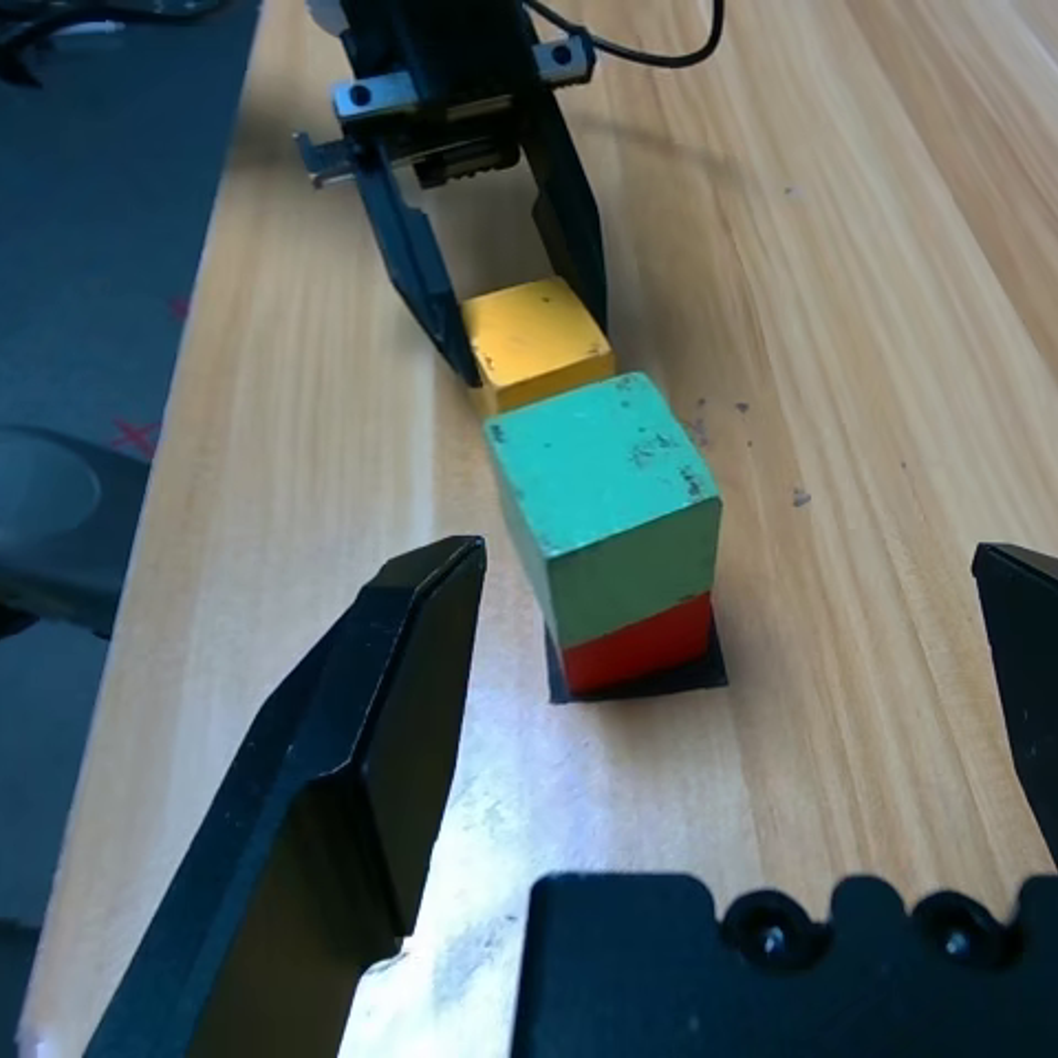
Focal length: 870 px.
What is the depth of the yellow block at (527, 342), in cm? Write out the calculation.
True span ≈ 3.9 cm
Edges: (477, 358), (595, 322)
Apparent span = sqrt((595 - 477)^2 + (358 - 322)^2) = 123 px
Distance from the camera = focal length * true span / apparent span = 870 * 3.9 / 123 = 27.6 cm
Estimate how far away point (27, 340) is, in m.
1.318
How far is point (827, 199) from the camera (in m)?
0.362
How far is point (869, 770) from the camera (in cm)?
21.9
